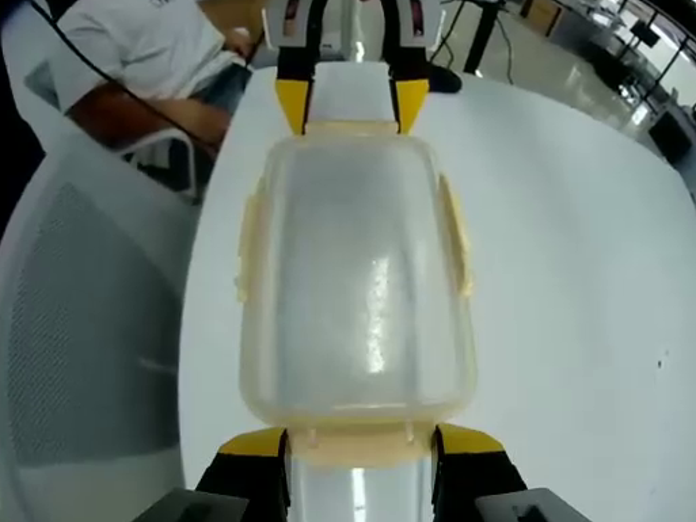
Q: nearer the camera? the spot at pixel (x=582, y=237) or the end latch at (x=357, y=444)
Use a full sentence.
A: Between the spot at pixel (x=582, y=237) and the end latch at (x=357, y=444), the one that comes first in depth is the end latch at (x=357, y=444).
Q: The spot at pixel (x=394, y=128) or the spot at pixel (x=318, y=80): which one is farther away from the camera? Use a full sentence.
A: Of the spot at pixel (x=394, y=128) and the spot at pixel (x=318, y=80), the more distant from the viewpoint is the spot at pixel (x=318, y=80).
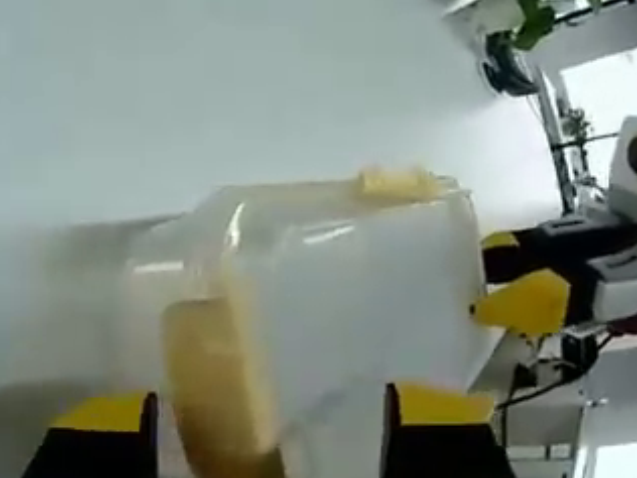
Q: nearer the camera? the spot at pixel (x=593, y=75) or the spot at pixel (x=99, y=434)
Use a full sentence.
A: Between the spot at pixel (x=593, y=75) and the spot at pixel (x=99, y=434), the one that comes first in depth is the spot at pixel (x=99, y=434).
Q: The spot at pixel (x=517, y=29) or the yellow latch at (x=224, y=410): which one is farther away from the camera? Use a full sentence.
A: Of the spot at pixel (x=517, y=29) and the yellow latch at (x=224, y=410), the more distant from the viewpoint is the spot at pixel (x=517, y=29).
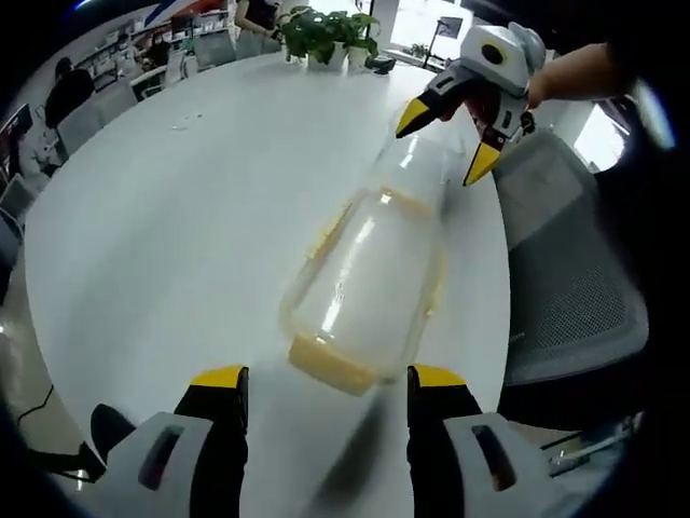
Q: nearer the camera? the white table at (x=173, y=216) or the yellow latch at (x=329, y=367)
Use a full sentence.
A: Between the white table at (x=173, y=216) and the yellow latch at (x=329, y=367), the one that comes first in depth is the yellow latch.
Q: The spot at pixel (x=486, y=295) or the spot at pixel (x=507, y=177): which one is farther away from the camera? Use a full sentence.
A: Of the spot at pixel (x=486, y=295) and the spot at pixel (x=507, y=177), the more distant from the viewpoint is the spot at pixel (x=507, y=177).
